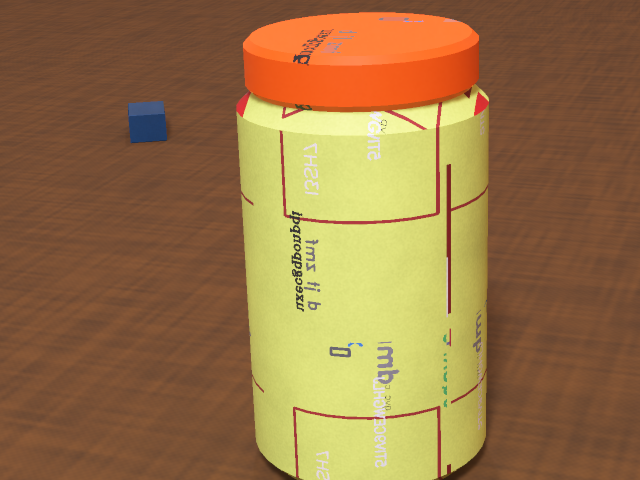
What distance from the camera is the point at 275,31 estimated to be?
37.2 centimetres

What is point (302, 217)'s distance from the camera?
0.351 m

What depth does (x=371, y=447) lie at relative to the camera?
0.370 meters

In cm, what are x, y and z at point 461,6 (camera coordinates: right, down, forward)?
(12.5, -20.6, 114.3)

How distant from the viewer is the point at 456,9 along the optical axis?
1.130 metres

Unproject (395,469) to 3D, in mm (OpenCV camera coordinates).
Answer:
(22, 66, 373)

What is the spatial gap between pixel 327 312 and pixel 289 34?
0.079 m

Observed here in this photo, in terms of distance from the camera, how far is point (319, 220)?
1.146 ft

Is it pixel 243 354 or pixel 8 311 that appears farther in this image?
pixel 8 311

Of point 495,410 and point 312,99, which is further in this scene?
point 495,410

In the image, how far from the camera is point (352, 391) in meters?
0.365

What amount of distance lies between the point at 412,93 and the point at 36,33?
81.0 centimetres

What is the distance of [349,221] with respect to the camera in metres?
0.347

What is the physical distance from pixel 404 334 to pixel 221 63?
0.624m

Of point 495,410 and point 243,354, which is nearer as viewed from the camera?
point 495,410

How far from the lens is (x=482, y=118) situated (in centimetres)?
35.9

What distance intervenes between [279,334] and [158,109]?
415 mm
